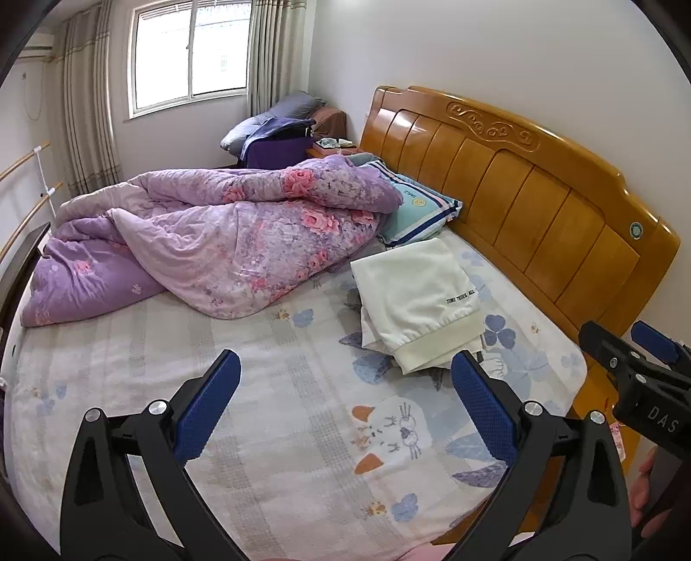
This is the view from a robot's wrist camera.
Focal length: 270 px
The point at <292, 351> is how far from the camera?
About 57.6 cm.

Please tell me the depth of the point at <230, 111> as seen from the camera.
About 224.6 cm.

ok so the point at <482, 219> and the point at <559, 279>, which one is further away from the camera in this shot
The point at <482, 219>.

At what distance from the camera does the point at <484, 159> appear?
About 95.3 cm.

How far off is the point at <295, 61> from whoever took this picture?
About 216.1 cm.

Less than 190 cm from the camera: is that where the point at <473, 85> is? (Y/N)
Y.

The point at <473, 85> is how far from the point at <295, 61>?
About 224.4 cm.

